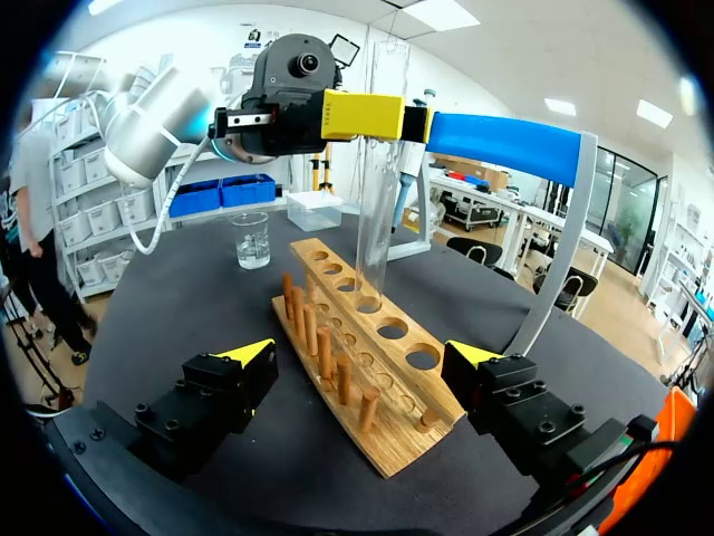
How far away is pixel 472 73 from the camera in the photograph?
8.762 ft

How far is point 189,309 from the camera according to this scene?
0.257 metres

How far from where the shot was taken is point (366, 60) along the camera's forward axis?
6.451 feet

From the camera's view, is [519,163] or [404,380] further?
[519,163]

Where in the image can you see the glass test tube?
(378, 190)

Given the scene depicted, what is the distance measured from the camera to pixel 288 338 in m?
0.245

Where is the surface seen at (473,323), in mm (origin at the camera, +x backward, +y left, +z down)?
(-286, -152, 85)

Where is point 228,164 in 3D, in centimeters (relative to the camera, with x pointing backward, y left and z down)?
(-179.1, 123.1, -88.3)

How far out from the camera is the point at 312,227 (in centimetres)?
53.7

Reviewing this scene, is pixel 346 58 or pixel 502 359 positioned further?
pixel 346 58

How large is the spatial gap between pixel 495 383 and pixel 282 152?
205mm

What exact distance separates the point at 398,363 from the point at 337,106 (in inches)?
5.67

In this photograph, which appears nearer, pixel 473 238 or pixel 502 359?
pixel 502 359

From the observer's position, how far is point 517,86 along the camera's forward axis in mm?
2546

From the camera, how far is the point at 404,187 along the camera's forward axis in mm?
321

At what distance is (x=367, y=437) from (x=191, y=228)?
63.7 cm

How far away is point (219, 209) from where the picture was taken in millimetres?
1454

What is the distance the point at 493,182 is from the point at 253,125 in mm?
3468
